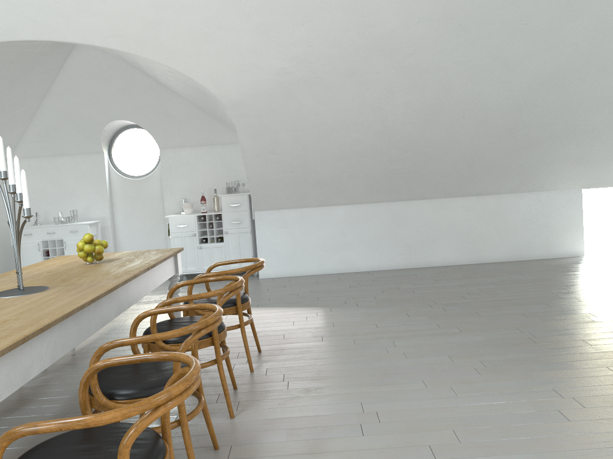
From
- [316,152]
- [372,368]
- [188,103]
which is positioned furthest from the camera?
[188,103]

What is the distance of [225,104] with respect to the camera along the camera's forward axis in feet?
17.7

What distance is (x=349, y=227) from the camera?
708 centimetres

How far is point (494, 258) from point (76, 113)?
19.5 ft

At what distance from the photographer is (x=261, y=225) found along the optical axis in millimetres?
7071

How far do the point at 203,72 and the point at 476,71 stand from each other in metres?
2.65

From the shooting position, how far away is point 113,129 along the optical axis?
7690mm

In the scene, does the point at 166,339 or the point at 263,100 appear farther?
the point at 263,100

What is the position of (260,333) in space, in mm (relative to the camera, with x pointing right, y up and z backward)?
(-389, -1022, -4506)

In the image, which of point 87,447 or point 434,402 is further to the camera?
point 434,402

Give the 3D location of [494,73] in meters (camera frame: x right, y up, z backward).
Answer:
(1.86, 1.39, -5.24)

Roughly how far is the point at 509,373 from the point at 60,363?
3.25 m

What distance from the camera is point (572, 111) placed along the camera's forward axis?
5778mm

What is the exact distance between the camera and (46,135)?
739 cm

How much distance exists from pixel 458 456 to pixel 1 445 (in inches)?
72.1

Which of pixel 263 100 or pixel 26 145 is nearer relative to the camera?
pixel 263 100

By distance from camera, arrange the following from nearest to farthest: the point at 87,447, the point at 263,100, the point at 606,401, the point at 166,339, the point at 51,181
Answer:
the point at 87,447
the point at 166,339
the point at 606,401
the point at 263,100
the point at 51,181

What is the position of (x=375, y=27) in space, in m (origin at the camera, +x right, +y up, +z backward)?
(0.61, 1.65, -4.70)

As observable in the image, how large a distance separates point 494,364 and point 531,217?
13.7ft

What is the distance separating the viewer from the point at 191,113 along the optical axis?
723cm

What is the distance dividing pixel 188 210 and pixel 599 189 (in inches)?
652

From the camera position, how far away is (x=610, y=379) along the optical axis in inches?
121

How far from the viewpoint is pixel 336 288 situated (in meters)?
6.15
